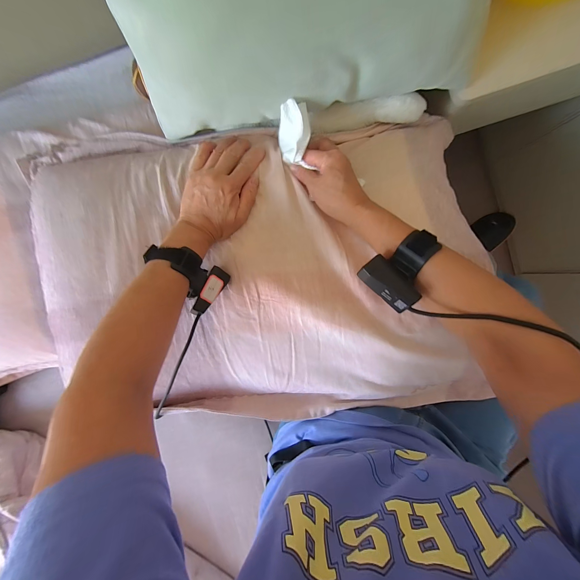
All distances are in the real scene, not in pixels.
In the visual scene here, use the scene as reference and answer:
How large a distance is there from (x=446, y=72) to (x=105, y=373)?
535mm

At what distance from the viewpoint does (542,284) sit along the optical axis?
83.3 centimetres

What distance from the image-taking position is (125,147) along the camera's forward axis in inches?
15.67

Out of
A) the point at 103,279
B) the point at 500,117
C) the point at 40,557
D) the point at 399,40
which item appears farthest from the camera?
the point at 500,117

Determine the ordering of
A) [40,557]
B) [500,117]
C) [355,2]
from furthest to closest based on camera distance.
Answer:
[500,117], [355,2], [40,557]

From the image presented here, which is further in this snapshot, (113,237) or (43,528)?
(113,237)

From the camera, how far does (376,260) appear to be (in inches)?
11.38

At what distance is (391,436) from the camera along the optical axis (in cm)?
35.2

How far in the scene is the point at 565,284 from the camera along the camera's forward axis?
75.9 cm

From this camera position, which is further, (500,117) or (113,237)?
(500,117)

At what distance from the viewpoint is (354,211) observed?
0.314 meters

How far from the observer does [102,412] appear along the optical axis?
0.625 feet

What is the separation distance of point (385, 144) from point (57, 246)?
51.0 cm

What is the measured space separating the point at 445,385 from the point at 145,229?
0.523 meters

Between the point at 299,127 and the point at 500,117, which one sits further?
the point at 500,117

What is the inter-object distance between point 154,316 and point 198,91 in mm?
262

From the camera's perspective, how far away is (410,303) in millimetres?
278

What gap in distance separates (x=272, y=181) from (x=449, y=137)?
0.340 m

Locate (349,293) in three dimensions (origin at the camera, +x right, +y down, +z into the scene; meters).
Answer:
(0.086, 0.006, 0.359)

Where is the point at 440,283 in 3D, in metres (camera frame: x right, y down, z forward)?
(0.166, -0.008, 0.272)

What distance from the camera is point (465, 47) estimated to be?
0.319 metres

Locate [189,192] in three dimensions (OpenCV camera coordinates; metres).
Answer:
(-0.142, -0.138, 0.348)

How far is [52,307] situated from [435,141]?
648 millimetres
